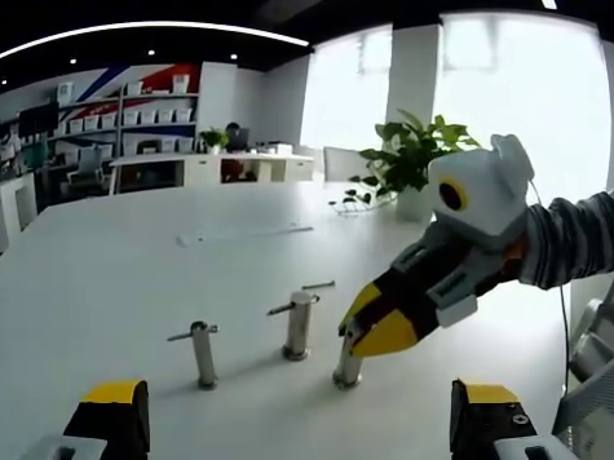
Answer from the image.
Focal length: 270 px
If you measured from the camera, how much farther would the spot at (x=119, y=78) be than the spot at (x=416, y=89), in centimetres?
117.7
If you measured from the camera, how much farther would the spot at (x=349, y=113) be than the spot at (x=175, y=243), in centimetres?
306.8
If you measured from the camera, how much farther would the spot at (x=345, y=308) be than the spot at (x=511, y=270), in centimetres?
14.8
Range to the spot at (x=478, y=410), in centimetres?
6.6
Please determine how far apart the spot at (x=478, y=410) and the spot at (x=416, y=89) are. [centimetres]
305.9
